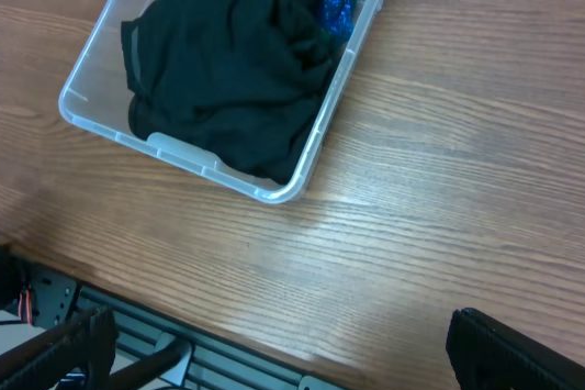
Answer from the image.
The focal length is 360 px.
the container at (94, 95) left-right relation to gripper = left
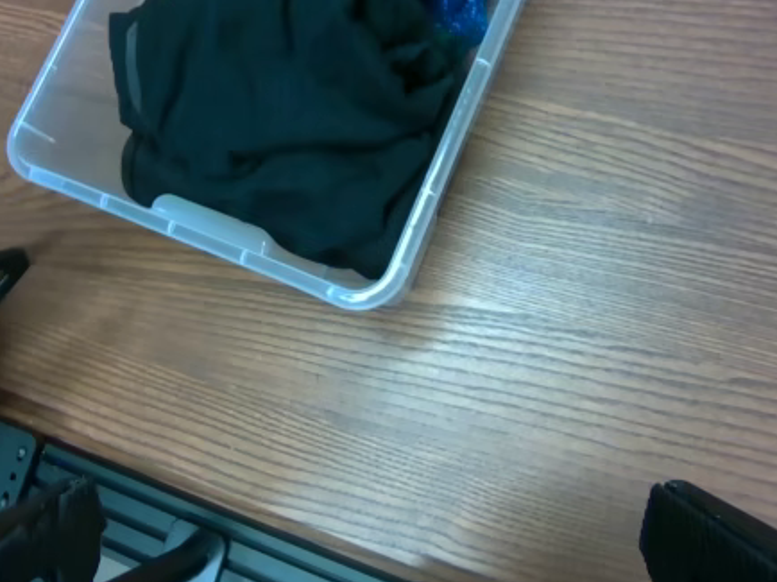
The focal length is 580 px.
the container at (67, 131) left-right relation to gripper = left
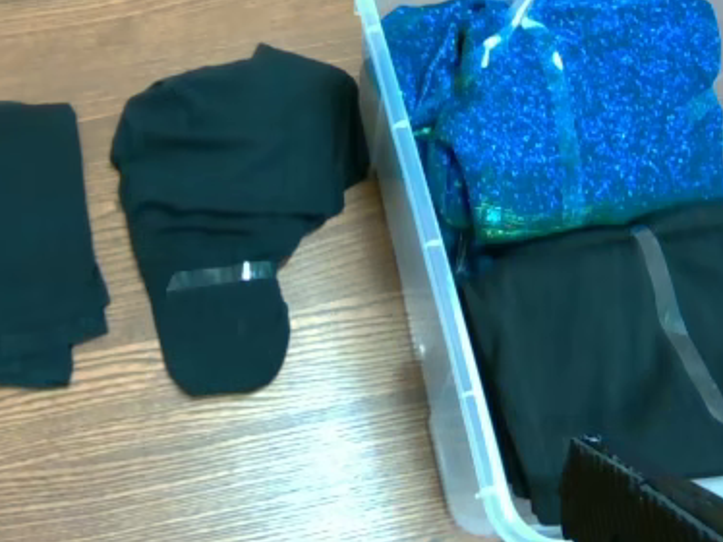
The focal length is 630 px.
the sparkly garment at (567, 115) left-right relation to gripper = right
